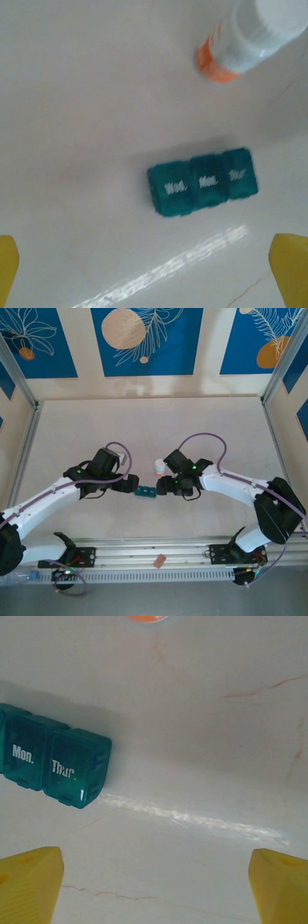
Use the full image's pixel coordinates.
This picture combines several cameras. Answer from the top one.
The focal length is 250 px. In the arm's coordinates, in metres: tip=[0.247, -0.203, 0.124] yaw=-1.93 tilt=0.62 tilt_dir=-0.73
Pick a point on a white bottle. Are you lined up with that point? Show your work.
White bottle: at (251, 38)
Going straight down, the gripper lands at: (108, 215)
Offset right in the picture ≈ 0.084 m
Offset up in the picture ≈ 0.116 m
Picture right, in the arm's axes = (cos(yaw), sin(yaw)) = (cos(-1.93), sin(-1.93)) = (-0.352, -0.936)
Picture up, in the arm's axes = (-sin(yaw), cos(yaw)) = (0.936, -0.352)
Move = offset right × picture right + offset up × picture up = 0.084 × (-0.352, -0.936) + 0.116 × (0.936, -0.352) = (0.079, -0.119) m
Goal = tip + move = (0.247, -0.203) + (0.079, -0.119) = (0.326, -0.322) m
Distance to move = √(0.079² + (-0.119)²) = 0.143 m
Lined up (within 0.02 m)? 0.143 ≥ 0.02, so no
